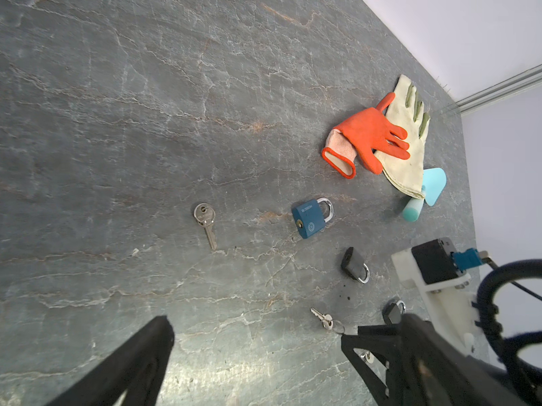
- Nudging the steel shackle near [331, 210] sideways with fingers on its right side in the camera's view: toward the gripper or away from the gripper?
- Toward the gripper
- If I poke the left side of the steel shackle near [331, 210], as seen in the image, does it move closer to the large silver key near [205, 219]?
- No
